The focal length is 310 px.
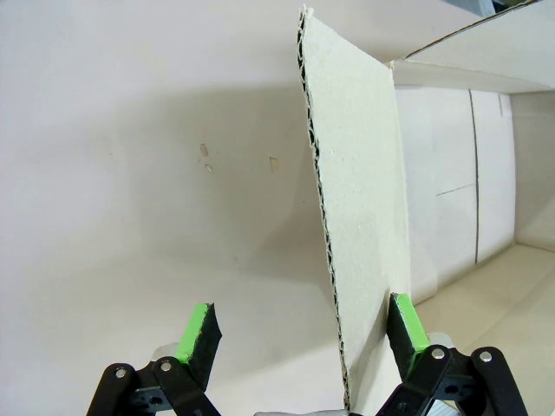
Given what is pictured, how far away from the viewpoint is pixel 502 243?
1.321ft

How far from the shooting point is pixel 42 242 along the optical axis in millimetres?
198

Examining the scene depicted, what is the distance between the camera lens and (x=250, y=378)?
11.09 inches

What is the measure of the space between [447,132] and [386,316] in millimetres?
277

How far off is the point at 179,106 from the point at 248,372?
24.8 centimetres

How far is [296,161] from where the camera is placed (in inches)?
10.38

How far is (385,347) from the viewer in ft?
0.450

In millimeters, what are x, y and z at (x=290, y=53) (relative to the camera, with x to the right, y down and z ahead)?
(11, -137, 247)

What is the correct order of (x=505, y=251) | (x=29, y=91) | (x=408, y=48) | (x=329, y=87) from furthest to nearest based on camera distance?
1. (x=505, y=251)
2. (x=408, y=48)
3. (x=29, y=91)
4. (x=329, y=87)

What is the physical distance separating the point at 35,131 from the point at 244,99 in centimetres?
17.1

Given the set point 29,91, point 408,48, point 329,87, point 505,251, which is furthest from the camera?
point 505,251

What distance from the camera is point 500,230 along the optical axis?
39.5 centimetres

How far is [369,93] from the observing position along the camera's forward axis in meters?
0.122

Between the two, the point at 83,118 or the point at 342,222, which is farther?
the point at 83,118

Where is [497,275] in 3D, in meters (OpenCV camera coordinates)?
(0.286, 0.081, 0.335)

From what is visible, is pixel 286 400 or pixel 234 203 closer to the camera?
pixel 234 203

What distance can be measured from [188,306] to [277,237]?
9.6 centimetres

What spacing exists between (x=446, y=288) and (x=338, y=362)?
0.553 ft

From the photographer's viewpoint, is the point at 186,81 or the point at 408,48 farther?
the point at 408,48

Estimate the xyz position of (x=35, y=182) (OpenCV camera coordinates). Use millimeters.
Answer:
(-186, -23, 190)

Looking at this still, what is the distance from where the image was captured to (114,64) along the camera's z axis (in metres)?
0.199

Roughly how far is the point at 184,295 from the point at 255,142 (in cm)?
13.9

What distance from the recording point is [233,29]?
0.744 feet
